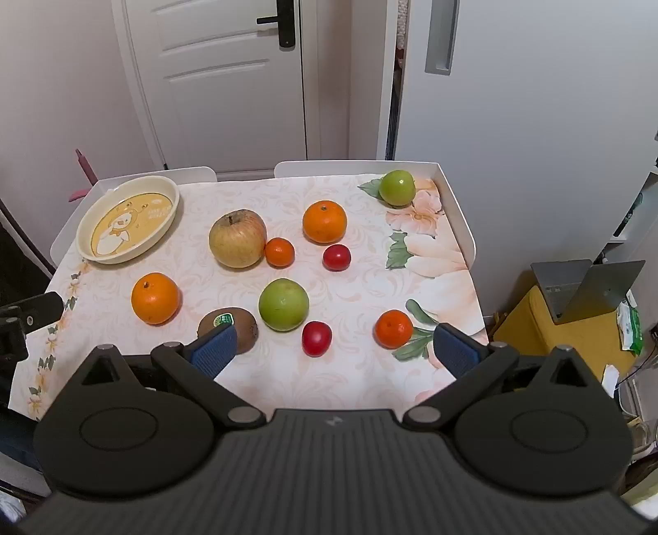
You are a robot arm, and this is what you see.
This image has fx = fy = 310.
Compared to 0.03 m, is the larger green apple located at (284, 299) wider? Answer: yes
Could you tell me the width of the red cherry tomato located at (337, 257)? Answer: 0.033 m
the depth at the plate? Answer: 0.432 m
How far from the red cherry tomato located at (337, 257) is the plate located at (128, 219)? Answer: 0.360 m
